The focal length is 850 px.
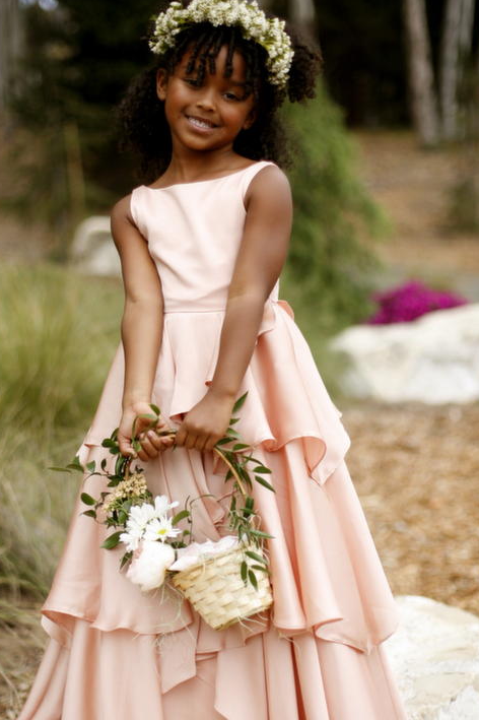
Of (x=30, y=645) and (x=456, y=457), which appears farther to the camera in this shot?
(x=456, y=457)

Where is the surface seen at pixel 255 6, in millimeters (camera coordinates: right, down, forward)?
(37, -840, 2063)

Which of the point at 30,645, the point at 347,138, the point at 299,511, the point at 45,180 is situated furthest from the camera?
the point at 45,180

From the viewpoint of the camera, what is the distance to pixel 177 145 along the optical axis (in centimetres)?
208

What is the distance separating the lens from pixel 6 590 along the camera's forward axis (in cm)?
317

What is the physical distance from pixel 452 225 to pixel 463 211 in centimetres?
30

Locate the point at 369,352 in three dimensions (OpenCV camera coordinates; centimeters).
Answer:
(92, -5, 606)

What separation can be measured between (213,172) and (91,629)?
1.14 meters

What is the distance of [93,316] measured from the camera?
5.00 meters

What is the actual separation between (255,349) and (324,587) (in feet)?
1.84

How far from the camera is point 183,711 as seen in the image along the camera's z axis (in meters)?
1.97

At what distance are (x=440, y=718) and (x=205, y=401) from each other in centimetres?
118

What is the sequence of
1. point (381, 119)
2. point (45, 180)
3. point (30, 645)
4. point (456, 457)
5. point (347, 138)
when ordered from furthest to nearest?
point (381, 119)
point (45, 180)
point (347, 138)
point (456, 457)
point (30, 645)

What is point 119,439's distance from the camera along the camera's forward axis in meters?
1.89

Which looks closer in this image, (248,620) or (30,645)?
(248,620)

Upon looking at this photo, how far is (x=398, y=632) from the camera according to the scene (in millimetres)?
2744

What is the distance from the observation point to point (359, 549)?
6.47 ft

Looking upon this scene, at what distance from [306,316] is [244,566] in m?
5.16

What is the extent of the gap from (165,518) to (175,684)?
418mm

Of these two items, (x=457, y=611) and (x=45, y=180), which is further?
(x=45, y=180)

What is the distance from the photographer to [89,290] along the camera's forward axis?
17.8 feet

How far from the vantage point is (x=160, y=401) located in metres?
1.95

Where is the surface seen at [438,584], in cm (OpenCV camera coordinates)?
(83, 94, 354)
